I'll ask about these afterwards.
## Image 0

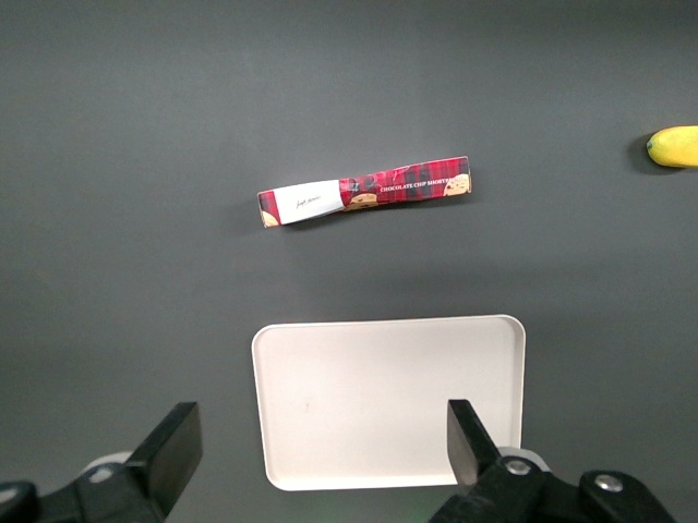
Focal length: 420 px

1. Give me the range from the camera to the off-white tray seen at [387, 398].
roughly 24.0in
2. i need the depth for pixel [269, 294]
roughly 22.6in
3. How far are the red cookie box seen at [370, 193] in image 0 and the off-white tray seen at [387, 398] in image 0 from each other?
roughly 11.6in
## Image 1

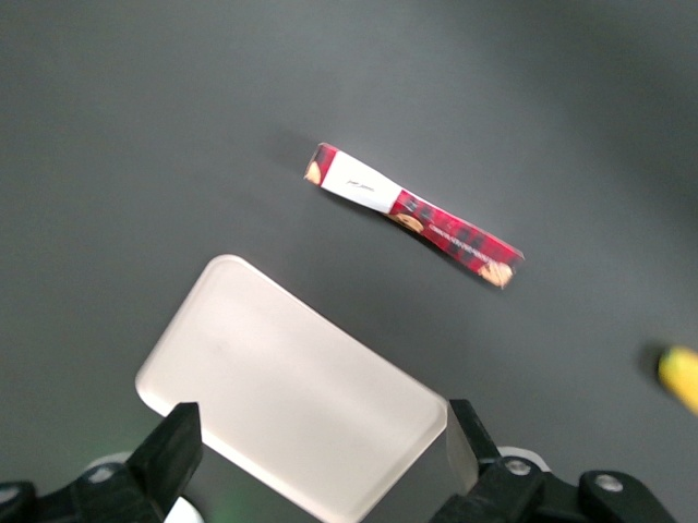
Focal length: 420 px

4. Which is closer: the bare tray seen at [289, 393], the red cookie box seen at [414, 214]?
the red cookie box
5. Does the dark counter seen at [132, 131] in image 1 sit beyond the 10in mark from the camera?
yep
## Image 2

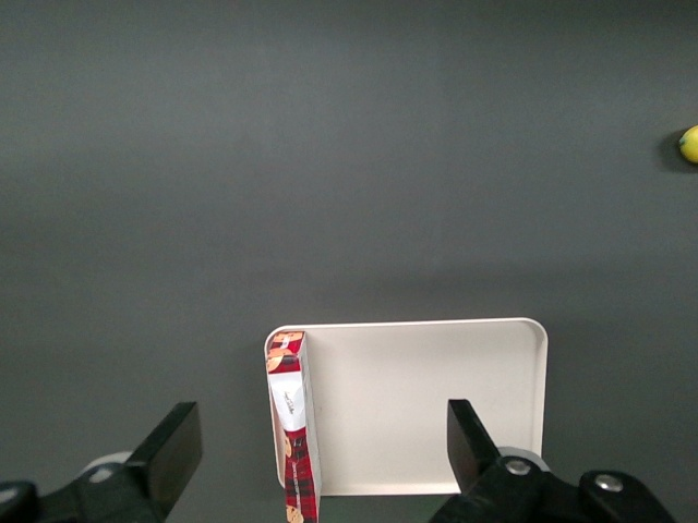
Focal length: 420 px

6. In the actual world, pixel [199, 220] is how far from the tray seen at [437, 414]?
roughly 16.2in
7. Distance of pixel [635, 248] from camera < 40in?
yep
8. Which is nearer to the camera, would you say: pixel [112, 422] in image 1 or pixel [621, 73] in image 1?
pixel [621, 73] in image 1
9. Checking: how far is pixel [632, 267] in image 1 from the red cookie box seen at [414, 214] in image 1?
roughly 11.0in
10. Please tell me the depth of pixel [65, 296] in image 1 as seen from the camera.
roughly 22.0in
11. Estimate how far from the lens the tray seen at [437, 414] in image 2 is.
roughly 23.0in
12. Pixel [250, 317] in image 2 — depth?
roughly 22.2in
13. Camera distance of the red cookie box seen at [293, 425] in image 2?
roughly 20.2in
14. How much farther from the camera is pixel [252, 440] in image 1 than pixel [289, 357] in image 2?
3.7in
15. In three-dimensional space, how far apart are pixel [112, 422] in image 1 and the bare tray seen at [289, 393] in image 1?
roughly 10.3in
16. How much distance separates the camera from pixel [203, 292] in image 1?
roughly 21.6in
